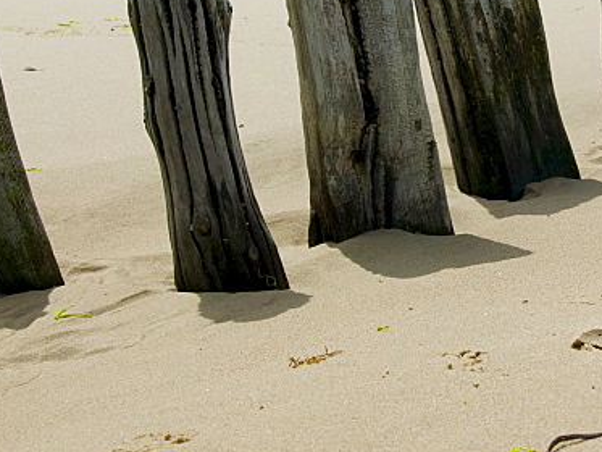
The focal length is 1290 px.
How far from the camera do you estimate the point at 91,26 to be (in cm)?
994

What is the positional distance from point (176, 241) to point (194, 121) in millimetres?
406

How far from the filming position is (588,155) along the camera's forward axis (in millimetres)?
5827

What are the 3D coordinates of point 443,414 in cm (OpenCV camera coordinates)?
(31, 41, 282)

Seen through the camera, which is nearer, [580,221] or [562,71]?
[580,221]

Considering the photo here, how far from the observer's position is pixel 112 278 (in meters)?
4.54

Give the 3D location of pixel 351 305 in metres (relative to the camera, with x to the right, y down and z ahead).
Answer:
(0.15, 0.24, 3.88)

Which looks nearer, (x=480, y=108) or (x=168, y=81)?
(x=168, y=81)

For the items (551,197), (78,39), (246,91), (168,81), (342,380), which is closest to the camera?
(342,380)

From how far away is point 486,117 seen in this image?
5128mm

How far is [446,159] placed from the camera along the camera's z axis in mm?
5883

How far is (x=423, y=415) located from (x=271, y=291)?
136cm

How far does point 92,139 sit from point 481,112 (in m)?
2.36

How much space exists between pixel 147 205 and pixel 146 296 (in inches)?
53.2

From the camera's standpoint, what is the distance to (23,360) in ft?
12.4

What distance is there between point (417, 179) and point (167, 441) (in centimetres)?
196

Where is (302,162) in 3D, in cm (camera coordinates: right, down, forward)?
(1, -31, 620)

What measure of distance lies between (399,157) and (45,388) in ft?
5.32

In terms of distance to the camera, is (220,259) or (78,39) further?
(78,39)

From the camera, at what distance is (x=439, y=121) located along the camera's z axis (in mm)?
6686

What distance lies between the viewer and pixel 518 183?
5.12 m

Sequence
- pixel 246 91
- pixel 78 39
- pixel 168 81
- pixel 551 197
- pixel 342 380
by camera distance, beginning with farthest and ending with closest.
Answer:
pixel 78 39, pixel 246 91, pixel 551 197, pixel 168 81, pixel 342 380

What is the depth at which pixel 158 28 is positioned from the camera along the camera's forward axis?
13.2 feet
